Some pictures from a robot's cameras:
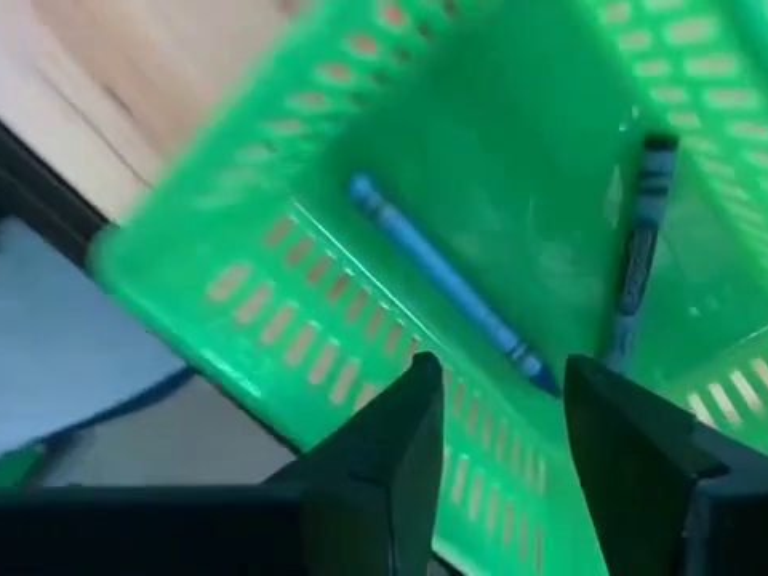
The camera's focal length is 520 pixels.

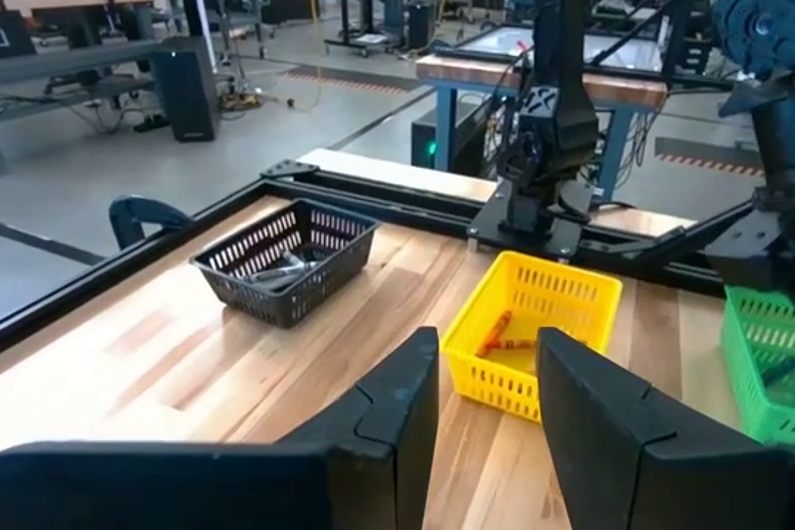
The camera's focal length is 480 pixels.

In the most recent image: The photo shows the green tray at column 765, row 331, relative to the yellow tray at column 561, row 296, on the right.
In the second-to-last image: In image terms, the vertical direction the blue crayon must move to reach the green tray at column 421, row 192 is up.
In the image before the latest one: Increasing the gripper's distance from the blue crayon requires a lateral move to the right.
